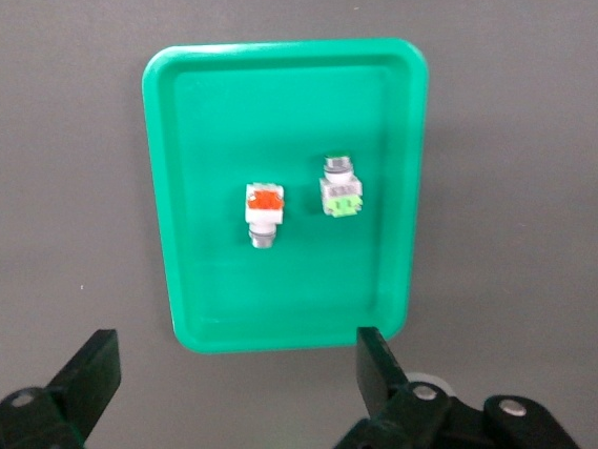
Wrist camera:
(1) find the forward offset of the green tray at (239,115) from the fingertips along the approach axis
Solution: 25.4 centimeters
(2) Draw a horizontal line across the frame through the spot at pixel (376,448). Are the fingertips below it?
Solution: no
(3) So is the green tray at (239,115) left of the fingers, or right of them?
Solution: left
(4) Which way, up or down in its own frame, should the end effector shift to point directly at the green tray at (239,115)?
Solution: up
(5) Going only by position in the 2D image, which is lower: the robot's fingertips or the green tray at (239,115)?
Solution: the robot's fingertips
